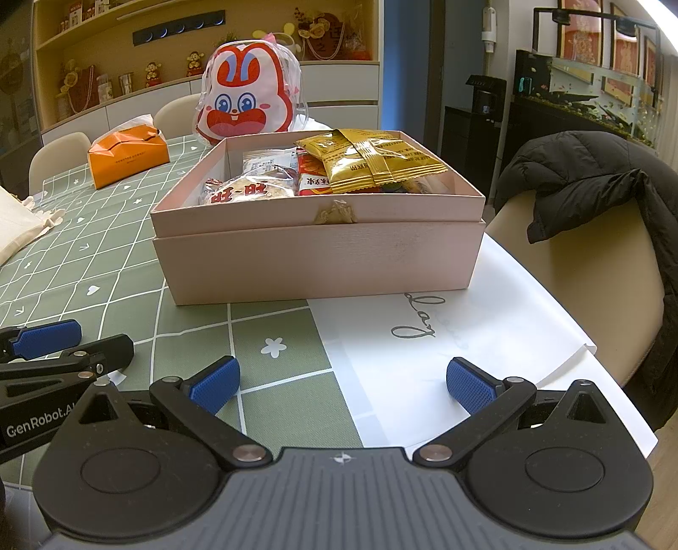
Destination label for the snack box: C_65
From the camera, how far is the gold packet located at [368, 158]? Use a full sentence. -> The camera is 7.8 inches from the gold packet located at [368, 158].
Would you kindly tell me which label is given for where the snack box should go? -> The snack box should go to C_65.
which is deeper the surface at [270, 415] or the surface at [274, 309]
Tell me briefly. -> Probably the surface at [274, 309].
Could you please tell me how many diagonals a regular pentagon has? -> A regular pentagon has five diagonals.
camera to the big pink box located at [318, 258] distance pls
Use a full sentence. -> The big pink box located at [318, 258] sits about 7.1 inches away.
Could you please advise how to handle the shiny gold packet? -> Grip it gently to avoid crushing it.
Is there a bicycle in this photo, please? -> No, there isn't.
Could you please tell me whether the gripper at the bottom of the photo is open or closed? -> It is open.
